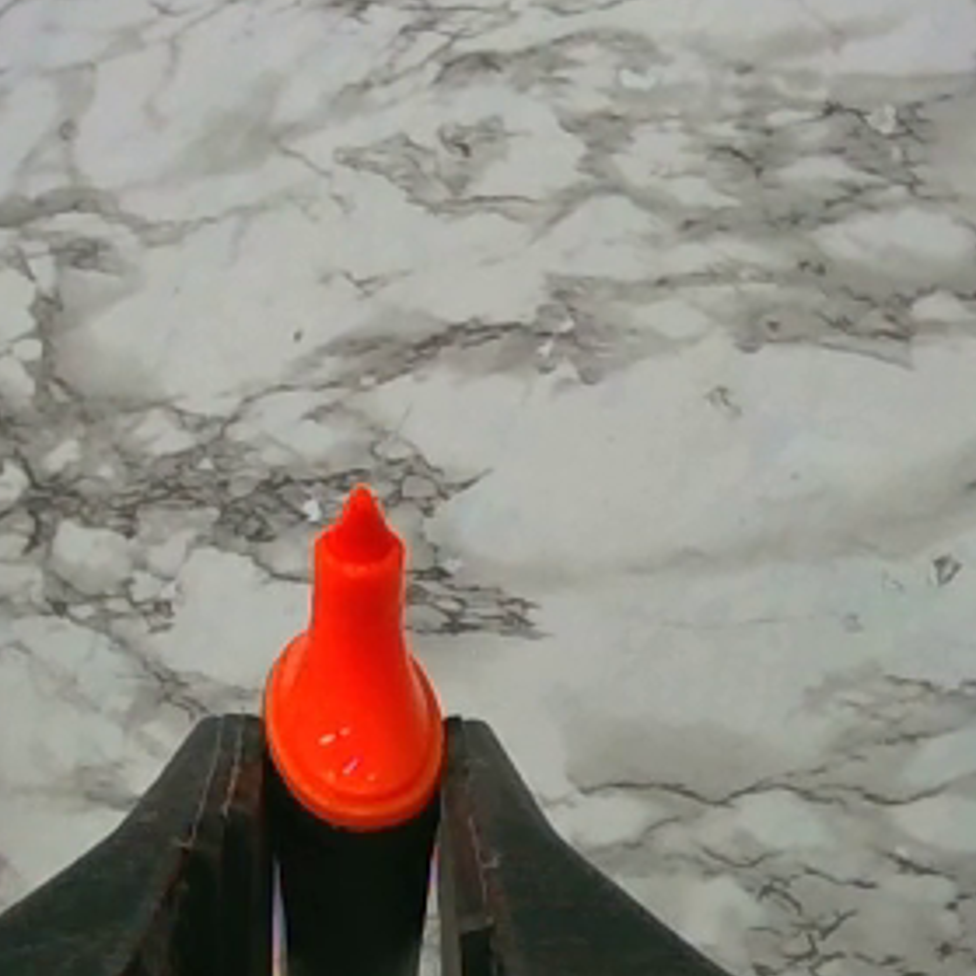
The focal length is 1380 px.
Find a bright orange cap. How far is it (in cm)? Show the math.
Pixel: (355, 732)
Opposite edges: (315, 548), (376, 828)
Size in pixels = √((376 - 315)² + (828 - 548)²) = 287 px
True size ≈ 2.6 cm
Depth = focal length · true size / size in pixels = 1380 · 2.6 / 287 = 12.5 cm
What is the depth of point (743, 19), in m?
0.45
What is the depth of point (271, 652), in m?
0.41
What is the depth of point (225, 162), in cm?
52.6
